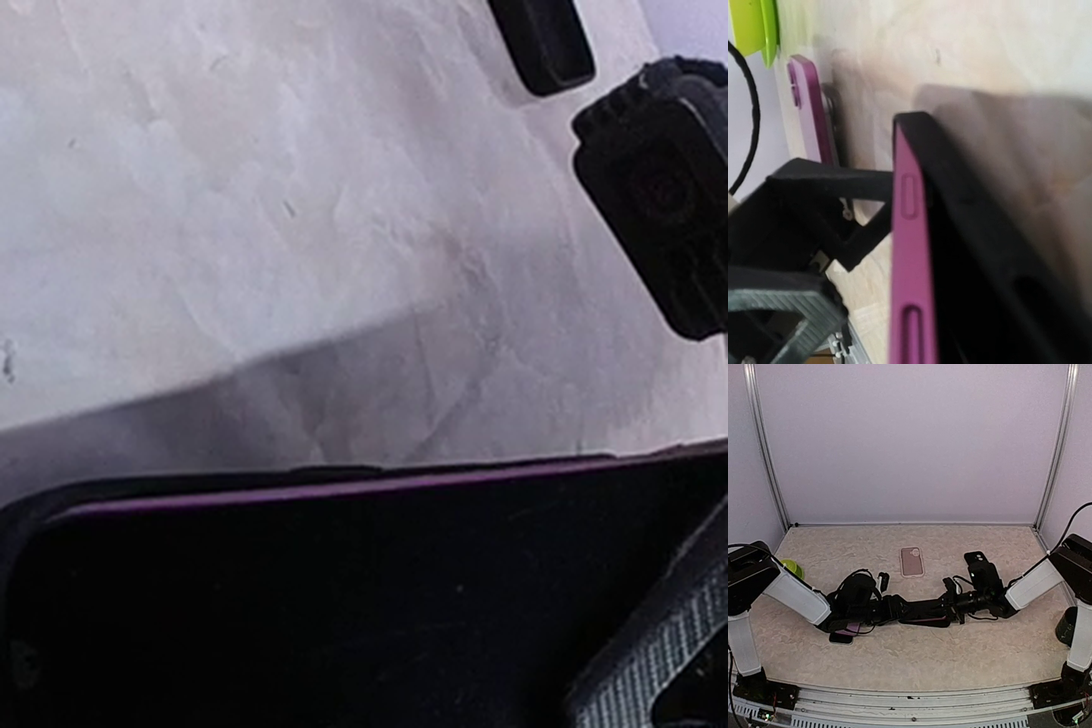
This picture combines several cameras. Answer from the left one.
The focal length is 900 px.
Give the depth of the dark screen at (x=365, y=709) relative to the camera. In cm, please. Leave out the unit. 10.9
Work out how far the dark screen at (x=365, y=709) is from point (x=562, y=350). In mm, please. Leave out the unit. 182
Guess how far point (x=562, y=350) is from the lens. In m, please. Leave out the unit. 0.274
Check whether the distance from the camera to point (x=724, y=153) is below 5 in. no
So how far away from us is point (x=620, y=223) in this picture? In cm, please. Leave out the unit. 18.1
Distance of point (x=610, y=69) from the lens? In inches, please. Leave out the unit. 16.9
